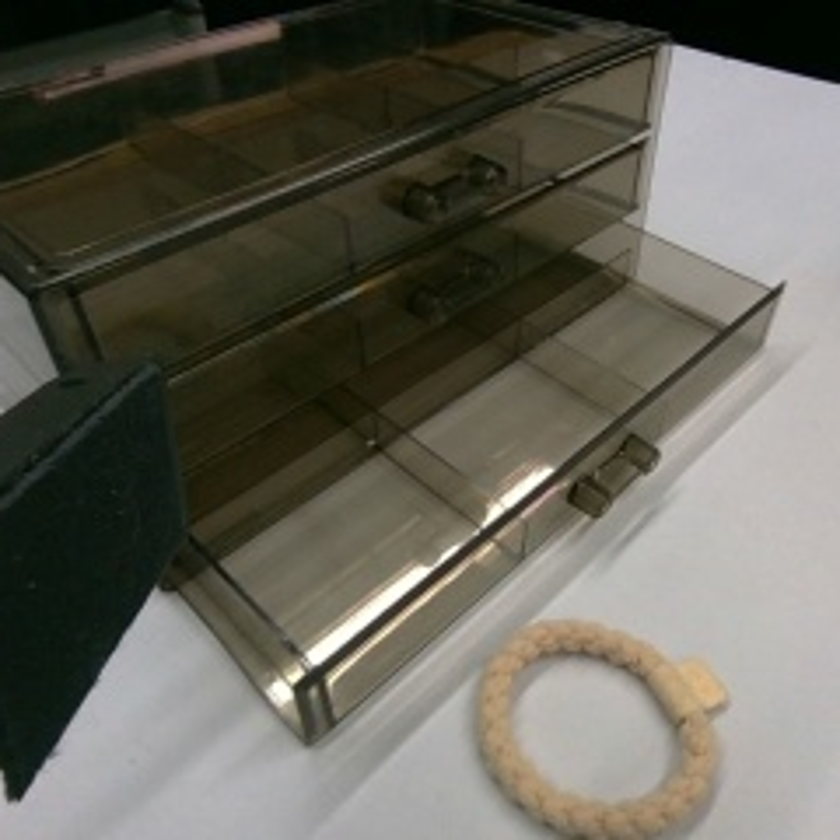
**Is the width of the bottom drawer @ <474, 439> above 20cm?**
no

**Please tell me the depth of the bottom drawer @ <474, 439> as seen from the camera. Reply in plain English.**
26.7cm.

